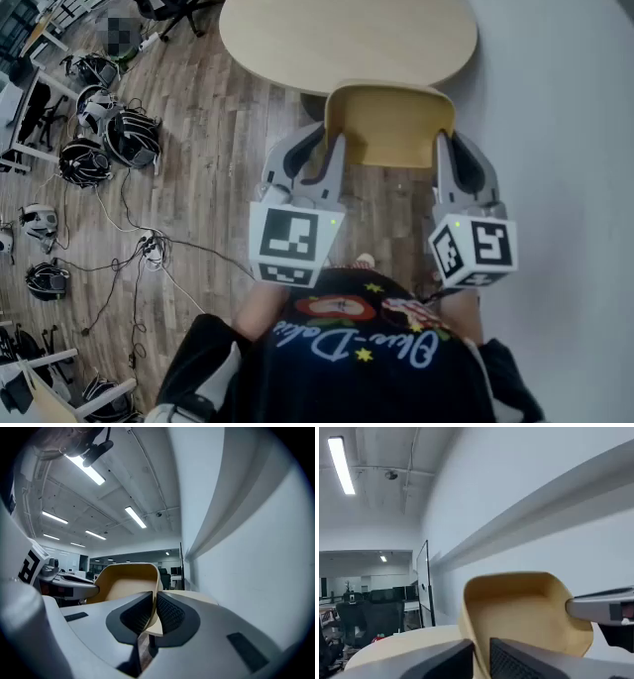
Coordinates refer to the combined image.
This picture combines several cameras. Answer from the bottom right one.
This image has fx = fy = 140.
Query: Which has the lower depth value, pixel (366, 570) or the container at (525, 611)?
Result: The container at (525, 611).
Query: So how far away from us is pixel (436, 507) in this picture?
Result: Around 206.8 centimetres.
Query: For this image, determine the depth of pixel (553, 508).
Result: Around 66.6 centimetres.
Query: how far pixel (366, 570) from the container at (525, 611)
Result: Around 611.8 centimetres.
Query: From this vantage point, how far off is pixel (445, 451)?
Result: Around 191.9 centimetres.
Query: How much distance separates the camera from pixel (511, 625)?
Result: Around 14.1 centimetres.
